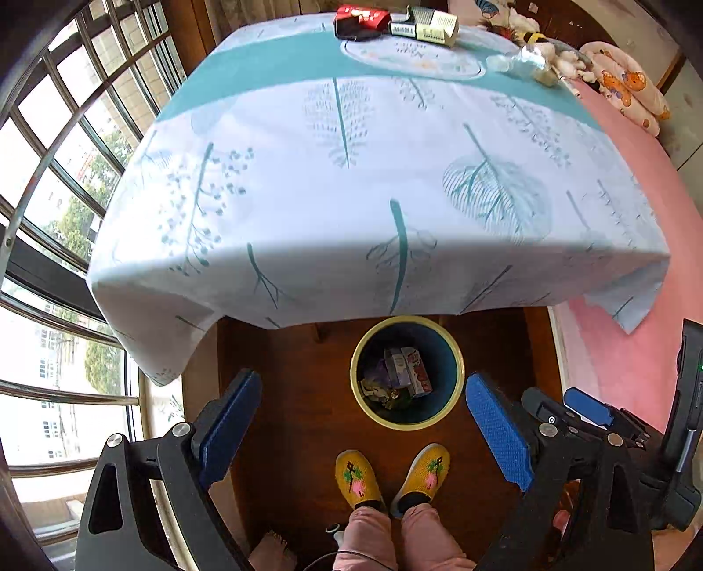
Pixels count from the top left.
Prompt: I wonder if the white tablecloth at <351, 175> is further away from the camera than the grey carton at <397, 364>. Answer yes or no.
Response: no

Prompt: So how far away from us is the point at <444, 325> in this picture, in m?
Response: approx. 0.803 m

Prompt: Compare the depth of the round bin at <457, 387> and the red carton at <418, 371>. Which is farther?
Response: the red carton

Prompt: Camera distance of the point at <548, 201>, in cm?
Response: approx. 17.5 cm

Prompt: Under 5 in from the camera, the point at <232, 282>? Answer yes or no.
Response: no

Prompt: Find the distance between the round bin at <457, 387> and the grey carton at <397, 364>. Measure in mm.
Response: approx. 186 mm

